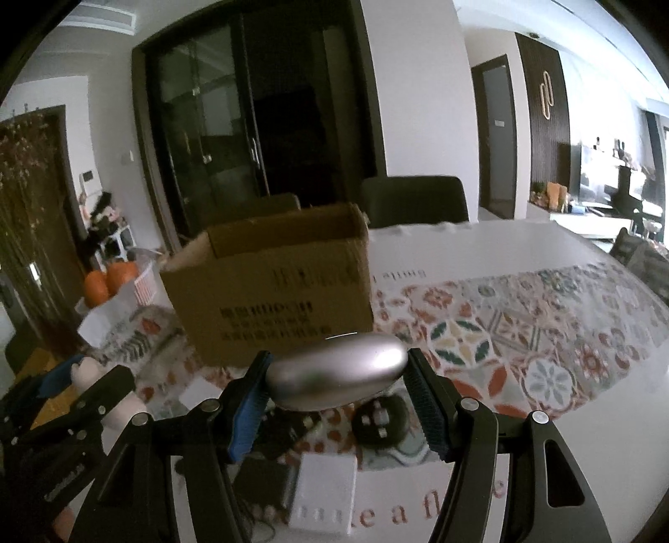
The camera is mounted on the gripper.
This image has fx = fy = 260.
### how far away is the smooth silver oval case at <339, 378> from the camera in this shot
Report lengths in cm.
9.2cm

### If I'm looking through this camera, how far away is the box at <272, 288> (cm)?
24.3cm

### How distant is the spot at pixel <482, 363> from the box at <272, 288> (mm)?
253mm

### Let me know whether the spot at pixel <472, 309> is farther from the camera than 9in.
yes

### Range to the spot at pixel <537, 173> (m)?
1.903m

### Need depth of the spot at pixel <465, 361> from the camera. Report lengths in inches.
10.7in

